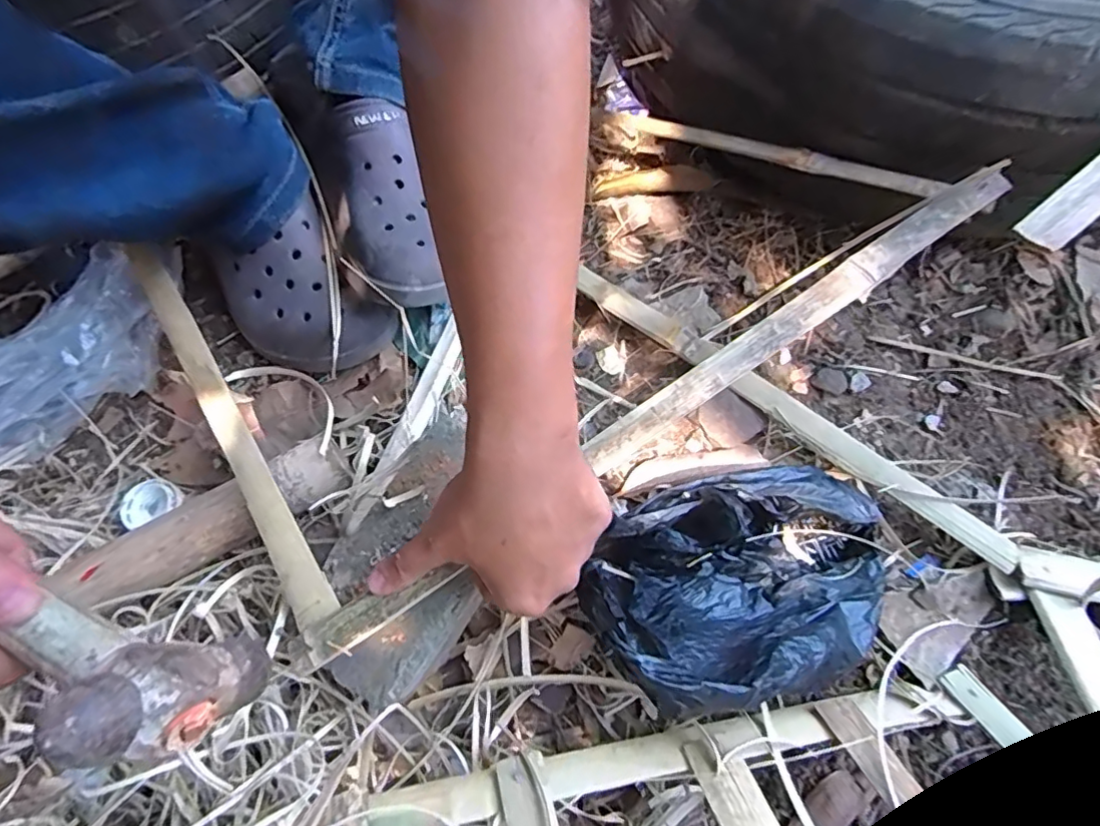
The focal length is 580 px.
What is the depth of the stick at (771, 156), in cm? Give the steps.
Endpoints: (631, 121), (939, 193)
Actual size ~ 22.6 cm
Apparent size = sqrt((939 - 631)**2 + (193 - 121)**2) = 316 px
Distance = focal length * actual size / apparent size = 580 * 22.6 / 316 = 41.5 cm
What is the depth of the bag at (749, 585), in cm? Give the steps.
Endpoints: (576, 592), (884, 592)
Actual size ~ 19.2 cm
Apparent size = 884 - 576 = 308 px
Distance = focal length * actual size / apparent size = 580 * 19.2 / 308 = 36.2 cm
